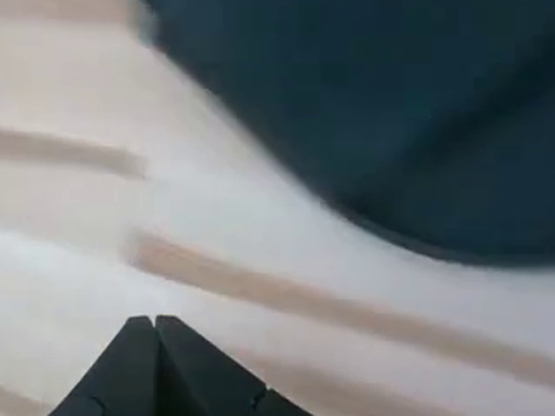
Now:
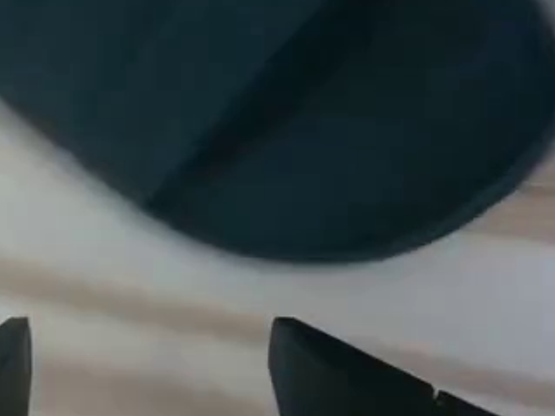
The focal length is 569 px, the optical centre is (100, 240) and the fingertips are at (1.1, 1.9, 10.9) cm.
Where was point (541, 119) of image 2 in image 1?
out of view
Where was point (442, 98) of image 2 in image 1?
out of view
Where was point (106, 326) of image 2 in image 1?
[263, 316]
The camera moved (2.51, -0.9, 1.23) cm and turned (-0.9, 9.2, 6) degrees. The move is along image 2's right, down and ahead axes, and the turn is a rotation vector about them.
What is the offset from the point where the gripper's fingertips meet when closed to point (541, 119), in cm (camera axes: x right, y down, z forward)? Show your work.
In image 1: out of view, so can't triangulate
Depth: about 12.8 cm
Right of the camera: about 10.1 cm
Down from the camera: about -2.8 cm
Offset = (right, down, depth) - fingertips = (10.1, -2.8, 12.8) - (1.1, 1.9, 10.9) = (9.0, -4.7, 1.9) cm
Between the fingers? no
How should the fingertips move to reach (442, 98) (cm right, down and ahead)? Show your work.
In image 1: out of view, so can't triangulate
Depth: about 13.4 cm
Right of the camera: about 8.2 cm
Down from the camera: about -3.4 cm
Offset = (right, down, depth) - fingertips = (8.2, -3.4, 13.4) - (1.1, 1.9, 10.9) = (7.1, -5.3, 2.5) cm
Between the fingers? no
